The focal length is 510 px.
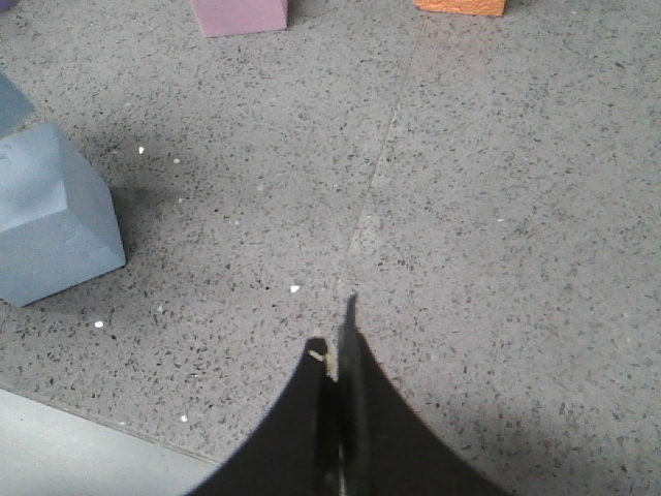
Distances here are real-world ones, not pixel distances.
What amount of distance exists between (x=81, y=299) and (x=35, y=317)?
0.025 meters

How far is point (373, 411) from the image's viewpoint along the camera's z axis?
81 mm

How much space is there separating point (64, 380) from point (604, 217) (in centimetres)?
28.1

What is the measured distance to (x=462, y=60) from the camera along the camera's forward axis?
32.5 centimetres

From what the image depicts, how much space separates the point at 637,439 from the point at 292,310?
158mm

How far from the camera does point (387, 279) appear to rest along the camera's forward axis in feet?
0.844

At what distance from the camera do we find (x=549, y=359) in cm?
22.9

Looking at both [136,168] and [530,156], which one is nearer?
[530,156]

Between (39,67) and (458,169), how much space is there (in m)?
0.305

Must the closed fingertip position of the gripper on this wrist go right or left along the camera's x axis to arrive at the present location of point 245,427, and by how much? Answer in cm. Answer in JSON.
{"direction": "left", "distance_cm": 4.0}

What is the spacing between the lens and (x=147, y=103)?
1.114 feet

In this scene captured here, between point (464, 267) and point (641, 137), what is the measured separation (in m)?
0.127

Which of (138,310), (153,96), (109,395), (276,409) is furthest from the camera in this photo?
(153,96)

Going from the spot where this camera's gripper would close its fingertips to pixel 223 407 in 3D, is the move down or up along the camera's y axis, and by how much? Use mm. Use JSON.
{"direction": "down", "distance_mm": 47}

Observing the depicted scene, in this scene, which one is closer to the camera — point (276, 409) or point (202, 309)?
point (276, 409)

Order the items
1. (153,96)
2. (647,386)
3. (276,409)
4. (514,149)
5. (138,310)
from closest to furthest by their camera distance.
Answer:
1. (276,409)
2. (647,386)
3. (138,310)
4. (514,149)
5. (153,96)

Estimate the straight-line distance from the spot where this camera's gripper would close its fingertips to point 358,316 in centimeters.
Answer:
13.3

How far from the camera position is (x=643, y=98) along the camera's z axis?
0.294m

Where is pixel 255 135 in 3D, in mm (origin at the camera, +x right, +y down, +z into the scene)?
(-44, -62, 314)

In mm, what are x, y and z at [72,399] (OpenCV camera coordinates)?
(-122, 78, 246)

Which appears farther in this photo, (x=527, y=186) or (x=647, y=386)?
(x=527, y=186)

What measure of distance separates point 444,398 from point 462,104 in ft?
0.569

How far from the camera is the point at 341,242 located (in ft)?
0.888

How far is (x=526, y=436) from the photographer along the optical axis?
0.215 m

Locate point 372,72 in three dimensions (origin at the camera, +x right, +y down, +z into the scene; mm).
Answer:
(29, -105, 329)

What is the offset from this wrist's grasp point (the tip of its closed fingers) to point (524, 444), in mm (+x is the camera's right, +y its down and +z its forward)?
(79, 55, 97)

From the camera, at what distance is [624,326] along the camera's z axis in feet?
0.763
